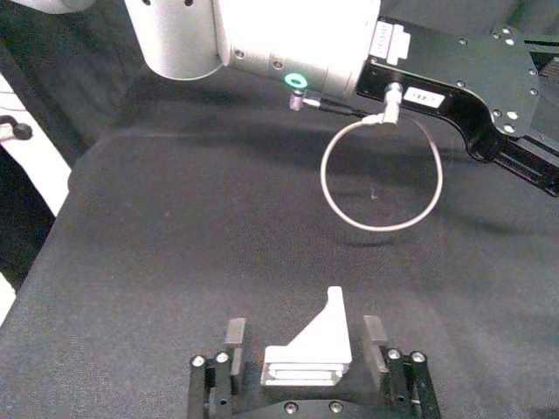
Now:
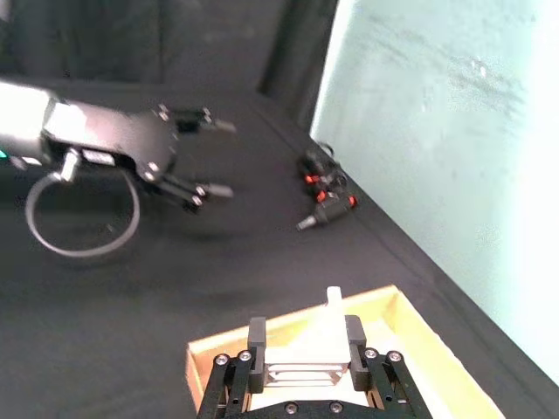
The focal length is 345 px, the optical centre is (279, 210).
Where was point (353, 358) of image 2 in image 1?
on the gripper
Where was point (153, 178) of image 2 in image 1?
[514, 133]
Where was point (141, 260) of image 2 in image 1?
[420, 246]
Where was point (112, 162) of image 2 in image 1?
[437, 108]
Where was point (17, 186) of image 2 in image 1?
[268, 136]
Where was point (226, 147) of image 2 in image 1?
hidden
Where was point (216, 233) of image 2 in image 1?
[507, 225]
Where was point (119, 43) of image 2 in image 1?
out of view
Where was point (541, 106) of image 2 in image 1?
out of view
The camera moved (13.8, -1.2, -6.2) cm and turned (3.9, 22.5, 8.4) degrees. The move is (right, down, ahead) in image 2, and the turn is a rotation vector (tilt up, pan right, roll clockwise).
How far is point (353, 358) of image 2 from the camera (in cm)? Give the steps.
Match in image 1: it moves with the camera, so can't triangulate
Depth ≈ 13.8 cm
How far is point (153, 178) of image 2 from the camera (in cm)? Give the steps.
Match in image 1: (514, 133)
Lens distortion: small
With the camera's turn undone = (514, 133) rotated by (-3.9, -22.5, -8.4) degrees = (340, 148)
Disparity in x = 340 − 153 = 187 px
Pixels from centre = 340 − 279 = 61 px
Depth = (focal length × move right − pixels from centre × move ahead) / disparity = (345 × 13.8 − 61 × (-6.2)) / 187 = (4761 − (-378.2)) / 187 = 5139.2 / 187 = 27.5 cm
